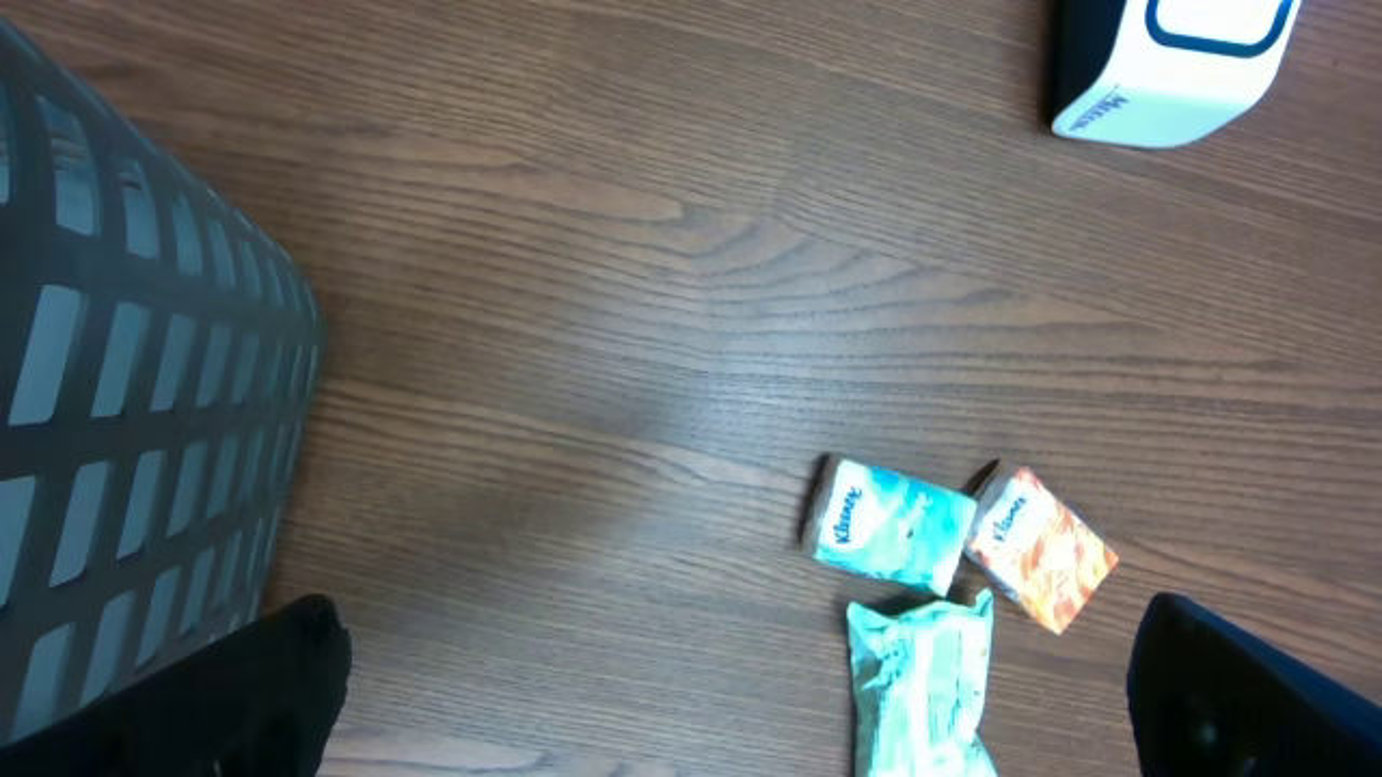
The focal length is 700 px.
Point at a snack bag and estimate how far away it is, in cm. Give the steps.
Pixel: (918, 650)
Endpoints: (854, 684), (986, 683)
Span in pixels = √((986 − 854)² + (684 − 683)²) = 132 px
Actual span ≈ 6.7 cm
Depth = focal length × actual span ÷ span in pixels = 700 × 6.7 ÷ 132 = 35.5 cm
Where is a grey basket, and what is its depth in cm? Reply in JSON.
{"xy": [160, 322], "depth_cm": 16.2}
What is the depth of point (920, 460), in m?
0.377
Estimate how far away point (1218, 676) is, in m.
0.077
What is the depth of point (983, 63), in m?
0.383
